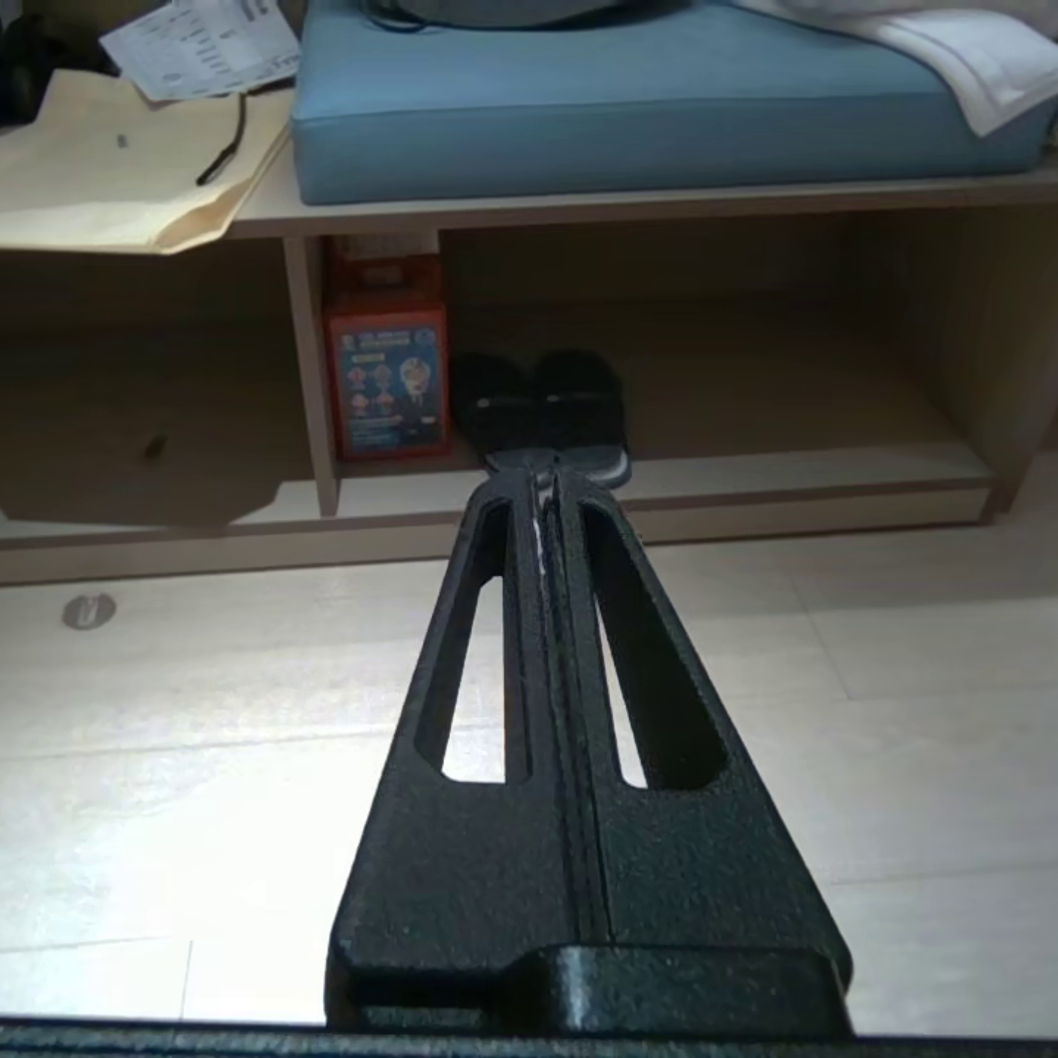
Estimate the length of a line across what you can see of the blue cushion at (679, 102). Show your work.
True span ≈ 60.0 cm
Opposite edges: (296, 102), (954, 102)
Apparent span = 954 − 296 = 658 px
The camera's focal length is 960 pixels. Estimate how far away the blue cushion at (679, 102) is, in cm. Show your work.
Depth = focal length × true span ÷ apparent span = 960 × 60.0 ÷ 658 = 87.5 cm
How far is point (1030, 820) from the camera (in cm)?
86.7
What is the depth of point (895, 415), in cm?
122.8
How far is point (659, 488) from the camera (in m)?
1.126
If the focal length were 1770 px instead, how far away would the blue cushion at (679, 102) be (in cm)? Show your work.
Depth = focal length × true span ÷ apparent span = 1770 × 60.0 ÷ 658 = 161.4 cm
